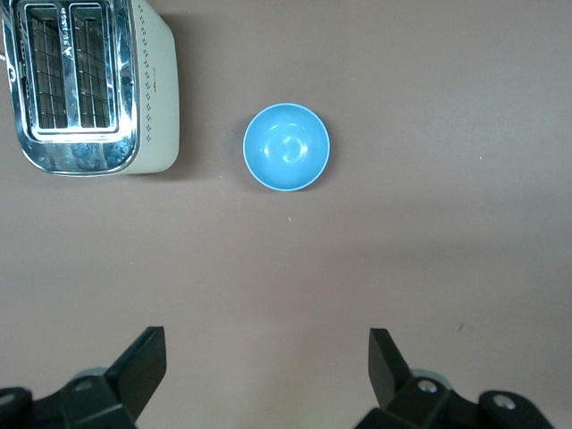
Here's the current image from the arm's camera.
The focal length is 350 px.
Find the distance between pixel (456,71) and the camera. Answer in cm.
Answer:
56.7 centimeters
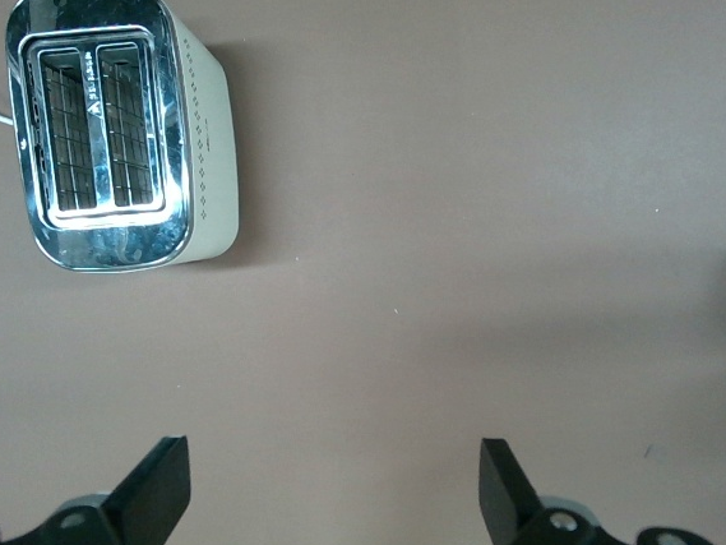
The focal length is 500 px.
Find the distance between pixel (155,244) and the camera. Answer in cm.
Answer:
44.6 centimeters
